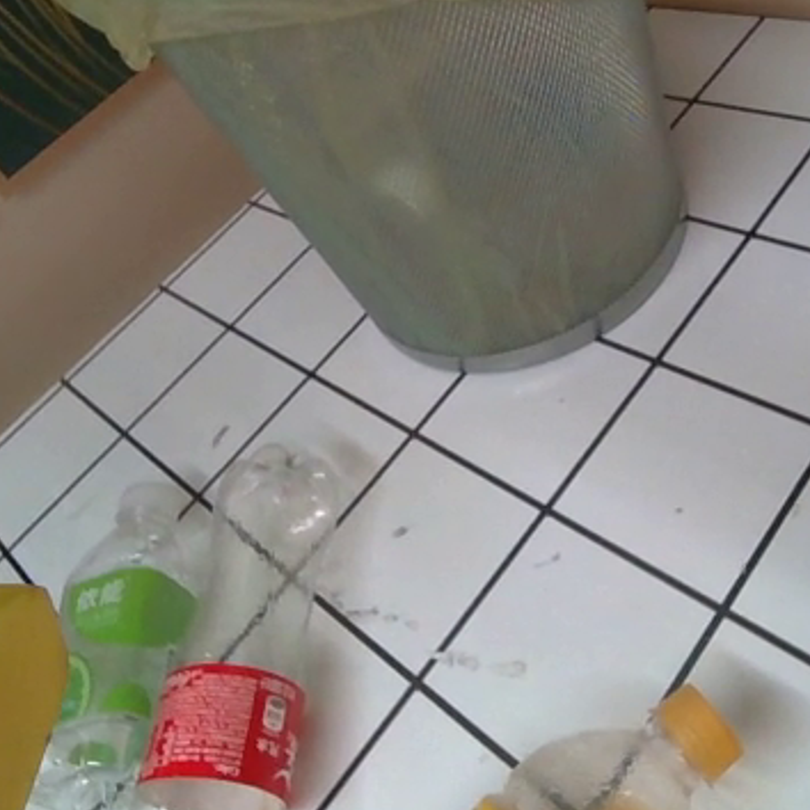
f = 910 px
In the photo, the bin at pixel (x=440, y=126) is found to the left of the gripper.
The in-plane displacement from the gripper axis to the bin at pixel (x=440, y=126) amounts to 0.8 in to the left and 1.4 in down.
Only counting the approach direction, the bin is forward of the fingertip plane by 12.3 in.
